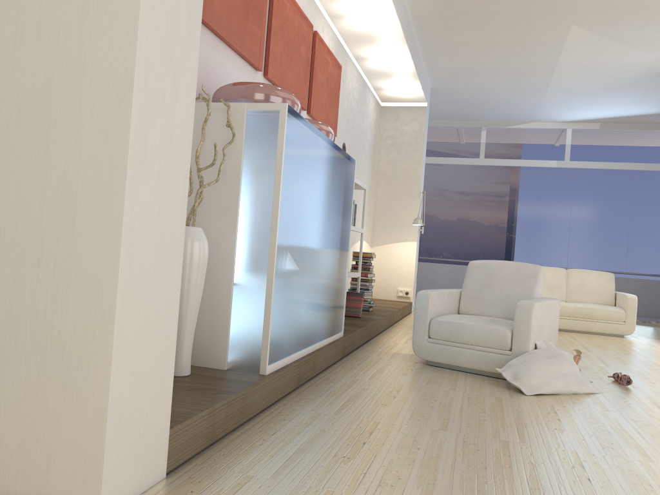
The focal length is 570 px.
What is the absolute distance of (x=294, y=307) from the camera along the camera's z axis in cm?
329

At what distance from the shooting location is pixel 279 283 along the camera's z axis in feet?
9.87

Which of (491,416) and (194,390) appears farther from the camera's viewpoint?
(491,416)

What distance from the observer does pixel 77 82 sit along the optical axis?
1.68m

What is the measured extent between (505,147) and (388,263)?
10.9 m

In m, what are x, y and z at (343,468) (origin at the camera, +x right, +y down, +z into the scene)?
(0.05, 0.84, 2.16)

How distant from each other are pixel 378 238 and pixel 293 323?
226 inches

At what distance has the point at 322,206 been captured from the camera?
370 cm

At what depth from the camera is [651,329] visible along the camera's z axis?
8970mm

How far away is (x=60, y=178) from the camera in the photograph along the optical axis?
168cm

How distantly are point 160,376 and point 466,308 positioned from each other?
11.2 feet

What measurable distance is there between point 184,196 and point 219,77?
195 cm

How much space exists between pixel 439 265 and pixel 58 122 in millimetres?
11096

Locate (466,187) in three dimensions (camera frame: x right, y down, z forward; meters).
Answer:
(4.06, -1.77, 17.01)

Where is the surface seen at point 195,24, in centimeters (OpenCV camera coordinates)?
(-45, -75, 193)

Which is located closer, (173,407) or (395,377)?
(173,407)

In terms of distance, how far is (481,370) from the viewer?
420 centimetres

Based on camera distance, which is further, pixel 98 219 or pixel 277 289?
pixel 277 289

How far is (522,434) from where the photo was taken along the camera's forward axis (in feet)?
9.15

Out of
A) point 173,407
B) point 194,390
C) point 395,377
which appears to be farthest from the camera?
point 395,377

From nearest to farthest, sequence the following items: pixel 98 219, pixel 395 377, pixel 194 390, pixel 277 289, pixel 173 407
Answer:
pixel 98 219
pixel 173 407
pixel 194 390
pixel 277 289
pixel 395 377

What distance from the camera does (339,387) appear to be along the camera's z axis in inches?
137

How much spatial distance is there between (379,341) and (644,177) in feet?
24.4
